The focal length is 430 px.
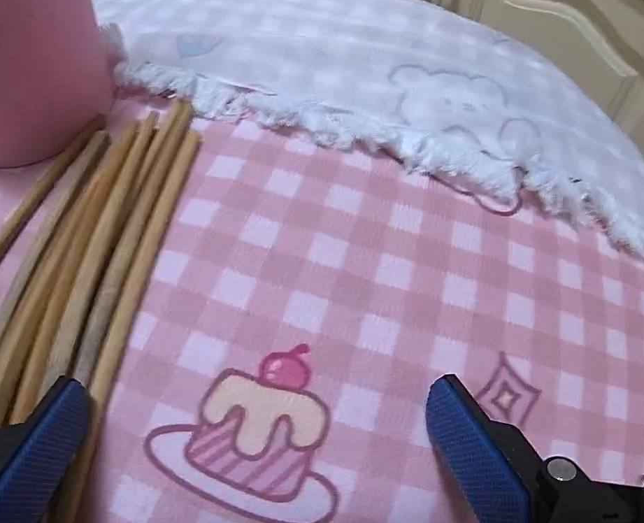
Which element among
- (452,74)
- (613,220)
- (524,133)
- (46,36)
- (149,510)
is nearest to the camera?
(149,510)

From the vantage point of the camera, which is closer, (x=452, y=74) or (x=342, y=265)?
(x=342, y=265)

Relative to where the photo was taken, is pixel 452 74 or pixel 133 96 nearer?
pixel 133 96

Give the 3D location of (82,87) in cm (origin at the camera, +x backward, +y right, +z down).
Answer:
(-15.6, -10.2, -7.7)

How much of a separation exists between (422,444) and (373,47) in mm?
206

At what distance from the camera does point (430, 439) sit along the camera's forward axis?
0.384 feet

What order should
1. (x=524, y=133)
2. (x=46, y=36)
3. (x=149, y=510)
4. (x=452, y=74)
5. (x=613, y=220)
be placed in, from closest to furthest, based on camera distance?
(x=149, y=510)
(x=46, y=36)
(x=613, y=220)
(x=524, y=133)
(x=452, y=74)

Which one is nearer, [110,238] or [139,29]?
[110,238]

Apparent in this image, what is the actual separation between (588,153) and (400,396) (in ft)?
0.566

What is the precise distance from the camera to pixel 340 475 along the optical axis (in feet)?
0.357

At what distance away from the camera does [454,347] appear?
13.4 centimetres

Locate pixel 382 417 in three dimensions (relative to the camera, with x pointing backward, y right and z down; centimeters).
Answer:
(-11.9, 1.8, 4.5)

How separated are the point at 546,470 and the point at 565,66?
0.629 meters

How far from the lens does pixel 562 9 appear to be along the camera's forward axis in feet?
1.499

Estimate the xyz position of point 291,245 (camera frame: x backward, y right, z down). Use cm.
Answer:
(-14.9, -1.1, -0.5)

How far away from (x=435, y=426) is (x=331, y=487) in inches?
1.30

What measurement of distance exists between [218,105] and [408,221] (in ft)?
0.322

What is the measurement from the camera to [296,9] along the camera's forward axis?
0.810 feet

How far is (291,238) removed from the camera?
5.92 inches

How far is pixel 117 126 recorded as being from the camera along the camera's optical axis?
0.577ft

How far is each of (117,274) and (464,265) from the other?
12.1cm

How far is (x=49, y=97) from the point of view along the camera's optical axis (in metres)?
0.143

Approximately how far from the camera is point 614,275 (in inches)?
6.22
